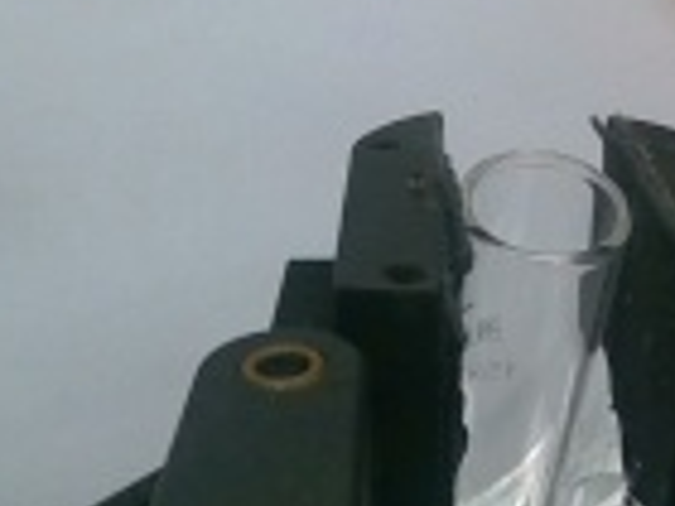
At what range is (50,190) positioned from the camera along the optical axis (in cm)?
27.9

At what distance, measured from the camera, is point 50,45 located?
0.322 meters

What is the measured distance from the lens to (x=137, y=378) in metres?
0.242

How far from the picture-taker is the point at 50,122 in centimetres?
29.8

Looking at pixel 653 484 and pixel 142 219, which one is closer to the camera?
pixel 653 484

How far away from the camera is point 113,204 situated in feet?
0.913

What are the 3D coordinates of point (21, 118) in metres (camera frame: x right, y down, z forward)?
(-0.087, -0.038, 0.298)

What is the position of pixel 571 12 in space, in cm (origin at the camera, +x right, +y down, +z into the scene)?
(8.6, -8.8, 37.3)

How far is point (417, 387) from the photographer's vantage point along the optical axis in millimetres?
80

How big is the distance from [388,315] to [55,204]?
0.213 meters

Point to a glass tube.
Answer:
[532,315]

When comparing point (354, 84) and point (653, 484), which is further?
point (354, 84)

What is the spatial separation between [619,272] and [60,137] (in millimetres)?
230

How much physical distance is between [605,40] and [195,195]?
0.165 m

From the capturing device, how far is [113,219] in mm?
275

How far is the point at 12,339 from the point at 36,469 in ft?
0.115

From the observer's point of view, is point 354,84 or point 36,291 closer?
point 36,291

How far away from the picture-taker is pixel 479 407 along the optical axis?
9.6cm
